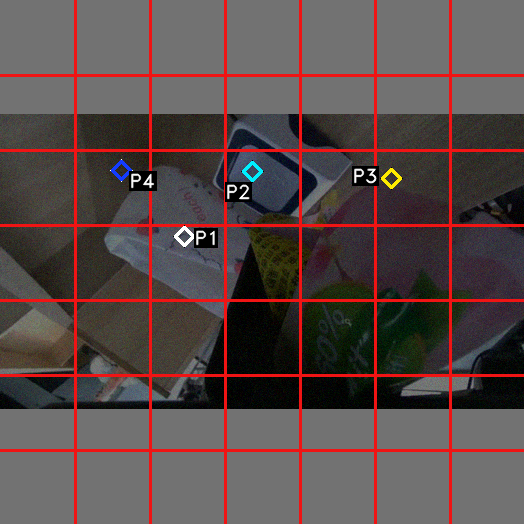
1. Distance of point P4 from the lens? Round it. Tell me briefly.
The depth is 0.52 m.
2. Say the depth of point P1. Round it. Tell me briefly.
0.35 m or so.
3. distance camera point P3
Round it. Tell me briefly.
Approximately 0.27 m.
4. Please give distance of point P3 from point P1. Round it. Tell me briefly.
Just about 0.25 m.
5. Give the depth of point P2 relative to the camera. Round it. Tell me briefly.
0.27 m or so.
